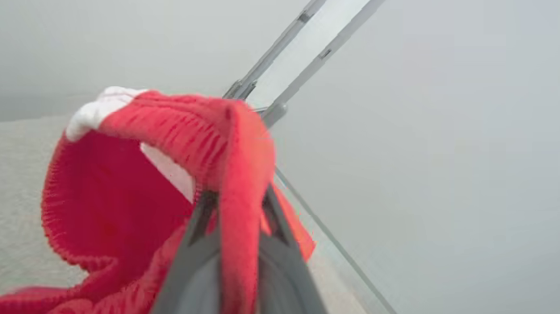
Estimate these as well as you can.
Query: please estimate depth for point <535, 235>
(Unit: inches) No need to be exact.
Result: 31 in
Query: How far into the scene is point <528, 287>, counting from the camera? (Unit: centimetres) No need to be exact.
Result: 80 cm
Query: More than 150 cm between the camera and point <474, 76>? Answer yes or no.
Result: no
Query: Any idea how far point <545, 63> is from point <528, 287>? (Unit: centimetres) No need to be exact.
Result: 43 cm
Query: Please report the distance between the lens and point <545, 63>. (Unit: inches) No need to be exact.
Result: 29 in
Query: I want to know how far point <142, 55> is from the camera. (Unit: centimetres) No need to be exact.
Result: 73 cm
